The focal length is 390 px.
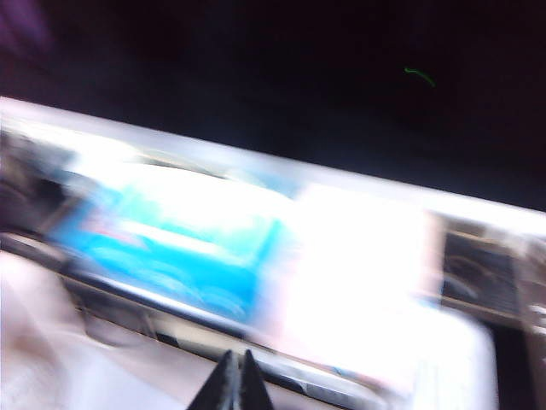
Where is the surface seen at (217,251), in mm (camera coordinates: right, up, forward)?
(-55, -43, 349)

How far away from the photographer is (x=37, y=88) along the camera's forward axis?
1.053 feet

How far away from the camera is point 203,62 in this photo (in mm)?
255

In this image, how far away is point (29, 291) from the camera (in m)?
0.508

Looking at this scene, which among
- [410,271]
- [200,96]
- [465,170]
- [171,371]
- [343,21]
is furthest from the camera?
[171,371]

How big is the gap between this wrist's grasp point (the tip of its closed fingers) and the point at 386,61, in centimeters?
18.2

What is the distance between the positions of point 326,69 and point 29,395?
0.383m

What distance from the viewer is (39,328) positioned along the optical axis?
1.536 feet

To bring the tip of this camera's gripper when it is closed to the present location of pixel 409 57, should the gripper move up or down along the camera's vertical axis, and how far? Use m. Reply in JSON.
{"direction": "up", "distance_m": 0.116}

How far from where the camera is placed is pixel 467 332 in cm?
37.1

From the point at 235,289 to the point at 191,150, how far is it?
12.2cm

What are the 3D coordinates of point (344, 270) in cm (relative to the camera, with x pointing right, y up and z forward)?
(5.3, -5.3, 30.8)

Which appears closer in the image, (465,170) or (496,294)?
(465,170)

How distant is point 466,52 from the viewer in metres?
0.201

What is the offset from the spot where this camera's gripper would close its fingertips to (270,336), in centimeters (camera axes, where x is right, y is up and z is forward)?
(0.3, -6.6, 20.7)

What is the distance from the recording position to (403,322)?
0.987 ft

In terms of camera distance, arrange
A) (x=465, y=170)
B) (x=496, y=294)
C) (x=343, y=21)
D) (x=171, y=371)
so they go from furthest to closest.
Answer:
1. (x=171, y=371)
2. (x=496, y=294)
3. (x=465, y=170)
4. (x=343, y=21)

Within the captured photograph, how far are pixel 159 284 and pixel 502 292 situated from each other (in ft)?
1.086

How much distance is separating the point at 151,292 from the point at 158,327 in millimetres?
59

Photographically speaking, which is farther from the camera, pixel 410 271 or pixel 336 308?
pixel 410 271

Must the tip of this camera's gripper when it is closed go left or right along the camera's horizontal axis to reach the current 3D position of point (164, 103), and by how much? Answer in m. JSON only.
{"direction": "left", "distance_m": 0.076}

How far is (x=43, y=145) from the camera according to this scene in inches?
23.51

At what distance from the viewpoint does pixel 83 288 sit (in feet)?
1.290

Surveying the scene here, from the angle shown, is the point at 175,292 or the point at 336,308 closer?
the point at 336,308

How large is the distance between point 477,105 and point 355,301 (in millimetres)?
161

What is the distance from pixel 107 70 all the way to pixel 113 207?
15.3 cm

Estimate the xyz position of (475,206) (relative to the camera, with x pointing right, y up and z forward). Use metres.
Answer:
(0.130, -0.002, 0.256)
